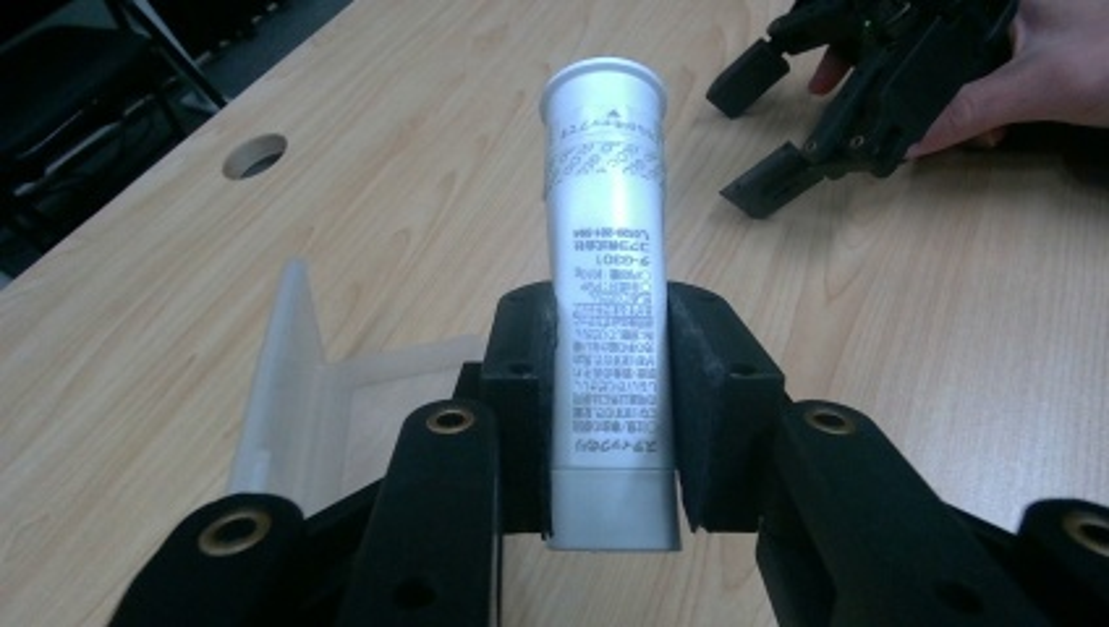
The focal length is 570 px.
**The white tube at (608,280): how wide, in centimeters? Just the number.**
1.9

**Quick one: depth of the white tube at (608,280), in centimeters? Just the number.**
9.9

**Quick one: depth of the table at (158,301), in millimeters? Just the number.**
329

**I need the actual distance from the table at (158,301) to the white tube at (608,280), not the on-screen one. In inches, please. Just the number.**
13.1

